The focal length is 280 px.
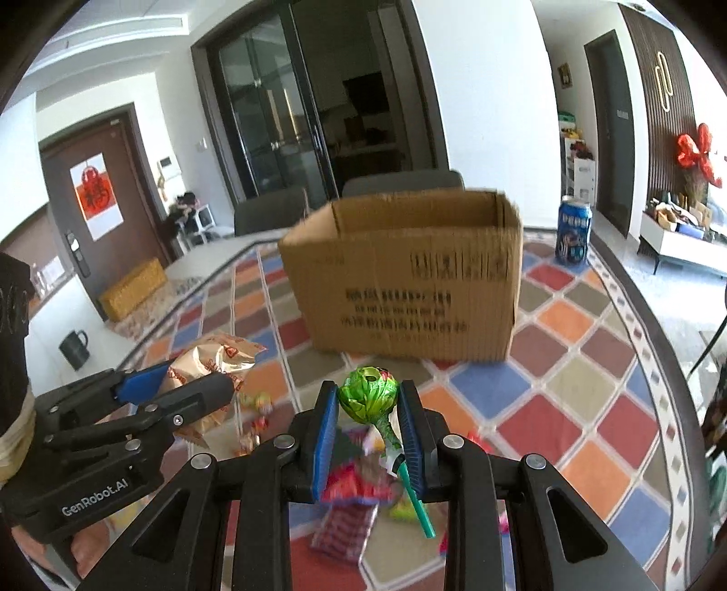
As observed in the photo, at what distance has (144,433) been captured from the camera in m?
0.073

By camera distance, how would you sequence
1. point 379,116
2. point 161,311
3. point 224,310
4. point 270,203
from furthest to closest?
point 379,116
point 270,203
point 161,311
point 224,310

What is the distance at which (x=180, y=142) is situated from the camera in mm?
1601

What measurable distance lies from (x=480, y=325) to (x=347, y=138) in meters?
3.791

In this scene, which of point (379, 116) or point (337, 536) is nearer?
point (337, 536)

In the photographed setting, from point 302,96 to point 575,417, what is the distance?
1870 mm

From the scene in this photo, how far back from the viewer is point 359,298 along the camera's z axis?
27.3 centimetres

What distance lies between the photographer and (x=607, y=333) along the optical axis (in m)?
0.260

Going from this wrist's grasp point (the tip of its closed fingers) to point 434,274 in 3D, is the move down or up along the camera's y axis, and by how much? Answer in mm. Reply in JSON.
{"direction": "up", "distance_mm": 69}

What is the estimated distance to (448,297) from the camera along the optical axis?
0.238 m

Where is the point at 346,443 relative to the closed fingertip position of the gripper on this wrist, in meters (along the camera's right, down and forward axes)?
(-0.019, 0.071, 0.086)

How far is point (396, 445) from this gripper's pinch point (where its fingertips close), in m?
0.031

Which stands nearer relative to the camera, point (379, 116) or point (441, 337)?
point (441, 337)

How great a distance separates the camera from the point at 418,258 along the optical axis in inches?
8.82

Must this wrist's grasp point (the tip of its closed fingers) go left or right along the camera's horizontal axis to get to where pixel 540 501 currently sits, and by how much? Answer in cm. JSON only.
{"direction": "right", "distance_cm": 3.9}

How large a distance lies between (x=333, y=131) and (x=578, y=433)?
4.003 metres

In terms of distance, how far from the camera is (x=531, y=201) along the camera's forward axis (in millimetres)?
1193

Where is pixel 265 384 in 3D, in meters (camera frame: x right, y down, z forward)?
(-0.128, 0.088, 0.328)

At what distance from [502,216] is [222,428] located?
41.2 cm

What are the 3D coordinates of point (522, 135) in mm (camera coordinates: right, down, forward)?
(749, -862, 1002)

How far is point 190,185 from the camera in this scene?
183.9 cm

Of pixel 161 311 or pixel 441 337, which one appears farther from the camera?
pixel 161 311

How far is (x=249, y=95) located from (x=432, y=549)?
2230 millimetres

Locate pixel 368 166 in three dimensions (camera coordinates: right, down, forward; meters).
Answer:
(0.009, -1.841, 3.162)

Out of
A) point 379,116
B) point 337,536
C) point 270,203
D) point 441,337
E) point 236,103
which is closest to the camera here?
point 337,536

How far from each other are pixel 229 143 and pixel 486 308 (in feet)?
7.137

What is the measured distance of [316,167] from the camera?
1608 millimetres
